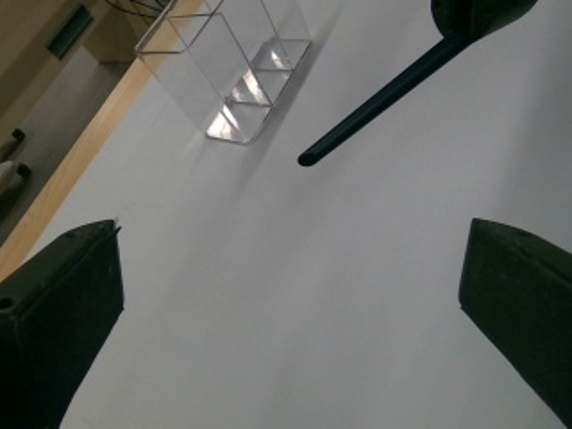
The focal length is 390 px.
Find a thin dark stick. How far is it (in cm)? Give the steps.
Position in the image: (456, 40)
Edges: (301, 165), (467, 32)
Apparent size = √((467 - 301)² + (165 - 32)²) = 213 px
Real size ≈ 7.1 cm
Depth = focal length · real size / apparent size = 390 · 7.1 / 213 = 13.0 cm
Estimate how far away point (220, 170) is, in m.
0.33
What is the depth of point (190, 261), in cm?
29.9
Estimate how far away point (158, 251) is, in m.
0.32
